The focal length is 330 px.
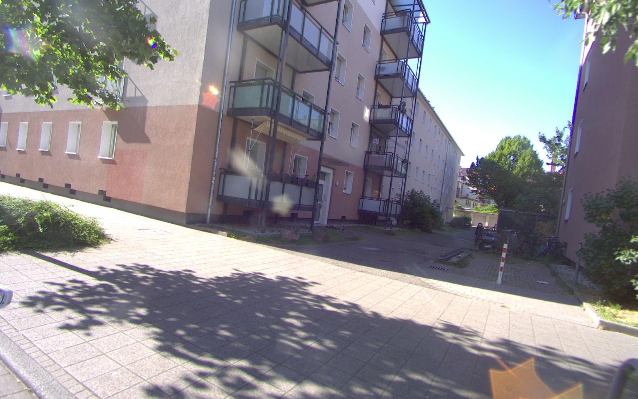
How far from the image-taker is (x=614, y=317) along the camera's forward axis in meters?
5.64

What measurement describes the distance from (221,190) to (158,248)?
4250 mm

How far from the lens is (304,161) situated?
15678 mm

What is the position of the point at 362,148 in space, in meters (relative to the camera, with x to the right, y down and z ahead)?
(2.66, -3.67, 20.81)

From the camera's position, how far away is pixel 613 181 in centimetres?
808

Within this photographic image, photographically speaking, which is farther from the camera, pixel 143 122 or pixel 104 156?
pixel 104 156

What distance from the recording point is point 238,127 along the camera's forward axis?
38.1ft

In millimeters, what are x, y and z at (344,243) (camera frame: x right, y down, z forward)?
(868, 1235, 12063)

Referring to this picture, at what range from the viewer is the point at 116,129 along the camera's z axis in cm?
1244

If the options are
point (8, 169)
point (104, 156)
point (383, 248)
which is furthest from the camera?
point (8, 169)

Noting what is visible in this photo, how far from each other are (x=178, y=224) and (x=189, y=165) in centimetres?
192

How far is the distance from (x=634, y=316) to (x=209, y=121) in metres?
11.2

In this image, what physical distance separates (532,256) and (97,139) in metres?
19.6

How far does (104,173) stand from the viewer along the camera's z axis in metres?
12.7

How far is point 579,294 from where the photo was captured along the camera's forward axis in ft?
23.0

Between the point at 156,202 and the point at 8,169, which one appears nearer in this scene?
the point at 156,202

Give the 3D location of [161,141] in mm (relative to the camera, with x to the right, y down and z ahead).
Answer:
(-5297, -2152, 10966)

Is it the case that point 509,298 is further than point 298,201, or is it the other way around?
point 298,201

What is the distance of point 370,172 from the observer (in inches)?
877

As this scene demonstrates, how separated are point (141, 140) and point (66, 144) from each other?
225 inches

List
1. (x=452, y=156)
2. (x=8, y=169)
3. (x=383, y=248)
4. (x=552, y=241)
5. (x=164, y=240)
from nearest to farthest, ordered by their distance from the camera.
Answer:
1. (x=164, y=240)
2. (x=383, y=248)
3. (x=552, y=241)
4. (x=8, y=169)
5. (x=452, y=156)

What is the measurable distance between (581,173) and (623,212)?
18.7ft

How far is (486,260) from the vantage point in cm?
1213
